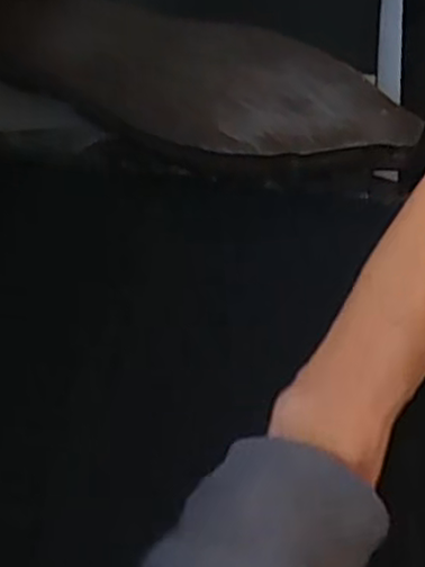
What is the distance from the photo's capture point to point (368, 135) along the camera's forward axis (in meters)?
0.46

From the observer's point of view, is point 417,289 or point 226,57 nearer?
point 417,289

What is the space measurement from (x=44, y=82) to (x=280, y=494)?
0.32 m

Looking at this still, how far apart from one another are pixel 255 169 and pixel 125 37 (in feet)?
0.42

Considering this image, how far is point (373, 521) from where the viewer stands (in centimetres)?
30.1

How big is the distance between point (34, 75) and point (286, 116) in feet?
0.52

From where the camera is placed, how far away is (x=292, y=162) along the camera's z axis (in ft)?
1.47

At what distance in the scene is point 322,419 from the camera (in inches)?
12.66

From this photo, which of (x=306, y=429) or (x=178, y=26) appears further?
(x=178, y=26)

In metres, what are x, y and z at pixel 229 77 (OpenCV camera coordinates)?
(0.011, -0.124, 0.478)

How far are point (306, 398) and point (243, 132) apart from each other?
0.18 meters

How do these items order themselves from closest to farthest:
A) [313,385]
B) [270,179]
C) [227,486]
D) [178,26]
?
[227,486] → [313,385] → [270,179] → [178,26]

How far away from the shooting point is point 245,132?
1.489 feet

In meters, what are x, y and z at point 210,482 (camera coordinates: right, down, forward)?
(-0.001, 0.078, 0.312)

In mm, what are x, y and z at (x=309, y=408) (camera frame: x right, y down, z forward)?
(40, 52, 324)

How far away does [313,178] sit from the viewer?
0.46 metres

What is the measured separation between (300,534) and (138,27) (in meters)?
0.35

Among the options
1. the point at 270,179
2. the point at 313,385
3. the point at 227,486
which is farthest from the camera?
the point at 270,179

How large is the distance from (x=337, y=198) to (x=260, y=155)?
0.05m

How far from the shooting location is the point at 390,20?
62.3 centimetres

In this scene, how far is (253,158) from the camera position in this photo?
1.468ft

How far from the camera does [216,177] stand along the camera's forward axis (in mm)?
453

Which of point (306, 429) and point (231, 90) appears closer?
point (306, 429)
